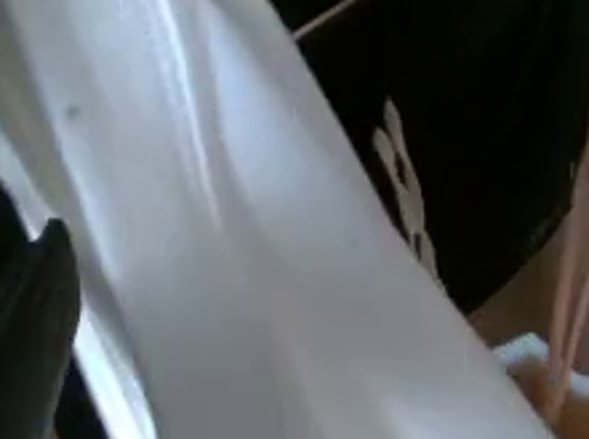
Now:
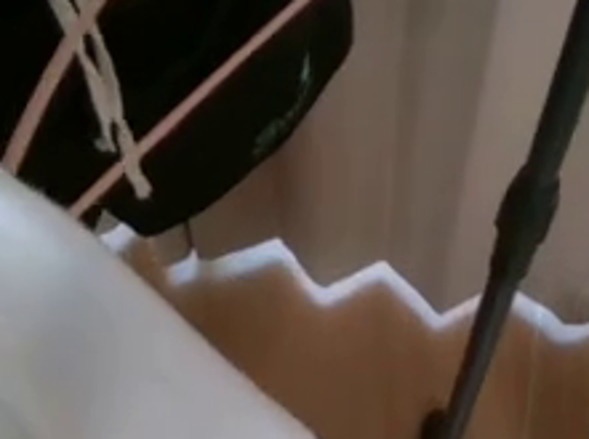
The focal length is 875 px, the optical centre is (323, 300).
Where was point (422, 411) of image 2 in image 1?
out of view
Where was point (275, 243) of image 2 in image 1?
[532, 336]
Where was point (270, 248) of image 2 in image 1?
[528, 341]
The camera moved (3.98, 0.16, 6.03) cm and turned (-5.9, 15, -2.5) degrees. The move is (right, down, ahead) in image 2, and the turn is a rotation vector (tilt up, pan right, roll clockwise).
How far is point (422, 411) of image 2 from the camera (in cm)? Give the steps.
Same point in image 1: out of view, so can't triangulate
Estimated depth ~ 134.5 cm
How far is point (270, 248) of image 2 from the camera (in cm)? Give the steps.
Same point in image 1: (528, 341)
Lens distortion: small
Corrected for the turn = (528, 341) rotated by (5.9, -15, 2.5) degrees = (295, 254)
Parallax in x = 295 - 270 = 25 px
Pixels from centre = 295 - 323 = -28 px
Depth = (focal length * move right - pixels from centre * move ahead) / parallax = (875 * 3.98 - (-28) * 6.03) / 25 = (3482.5 - (-168.84)) / 25 = 3651.34 / 25 = 146.1 cm
